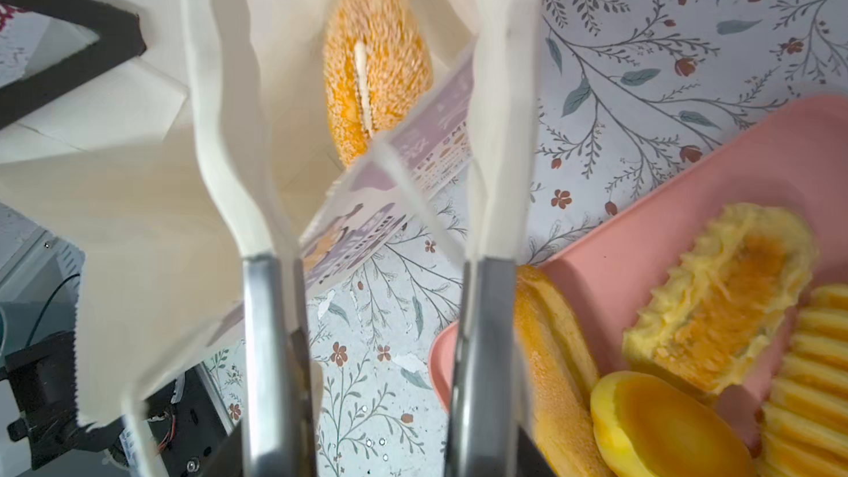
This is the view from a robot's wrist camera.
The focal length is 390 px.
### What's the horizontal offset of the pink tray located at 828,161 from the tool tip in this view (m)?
Right 0.34m

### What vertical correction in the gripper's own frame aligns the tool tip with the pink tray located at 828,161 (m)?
Down 0.03m

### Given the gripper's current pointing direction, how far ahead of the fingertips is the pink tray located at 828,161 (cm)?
20cm

